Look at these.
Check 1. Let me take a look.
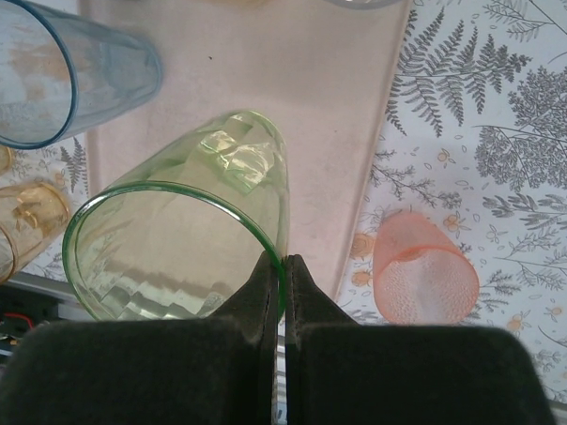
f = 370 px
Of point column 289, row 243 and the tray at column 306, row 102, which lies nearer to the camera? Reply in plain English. The tray at column 306, row 102, I think.
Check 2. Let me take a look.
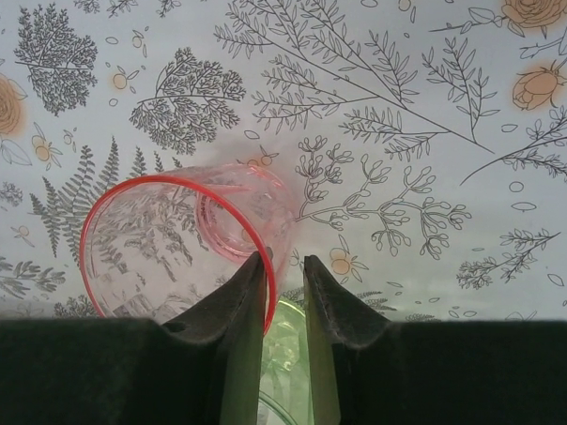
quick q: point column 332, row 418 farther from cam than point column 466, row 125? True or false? False
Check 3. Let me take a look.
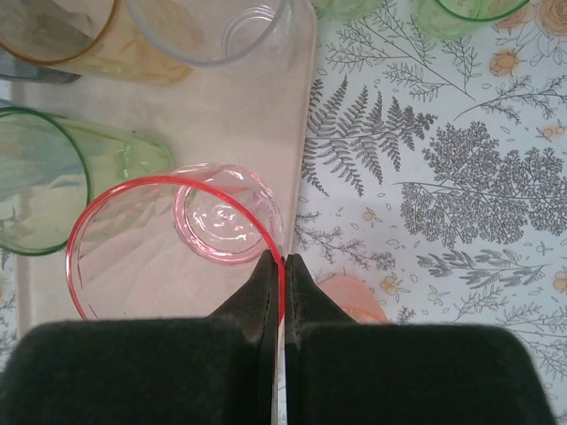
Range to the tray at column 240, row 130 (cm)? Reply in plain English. About 32.3 centimetres from the camera.
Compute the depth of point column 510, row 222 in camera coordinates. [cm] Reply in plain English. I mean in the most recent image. Maybe 31.0 centimetres.
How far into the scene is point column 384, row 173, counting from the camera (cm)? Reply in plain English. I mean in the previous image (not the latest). About 20.0 centimetres.
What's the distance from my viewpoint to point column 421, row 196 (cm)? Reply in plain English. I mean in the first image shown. The camera is 34.7 centimetres from point column 421, row 196.
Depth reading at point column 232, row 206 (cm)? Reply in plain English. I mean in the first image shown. I'd say 12.5 centimetres.
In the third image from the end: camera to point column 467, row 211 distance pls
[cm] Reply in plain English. The camera is 34.7 centimetres from point column 467, row 211.
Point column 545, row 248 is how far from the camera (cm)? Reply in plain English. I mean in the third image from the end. Looks like 35.0 centimetres.
